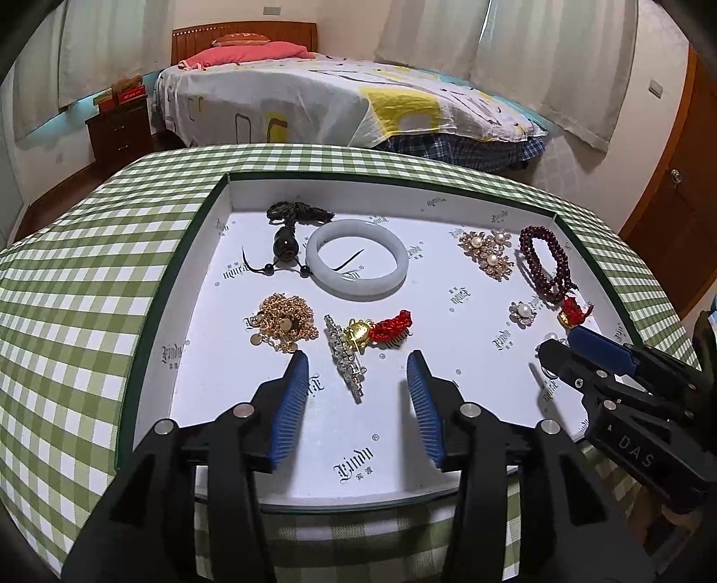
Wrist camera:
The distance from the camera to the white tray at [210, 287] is 0.15 metres.
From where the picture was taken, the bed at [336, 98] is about 0.38 metres away.
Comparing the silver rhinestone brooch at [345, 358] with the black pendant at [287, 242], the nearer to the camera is the silver rhinestone brooch.
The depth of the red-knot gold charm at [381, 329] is 0.15 metres.
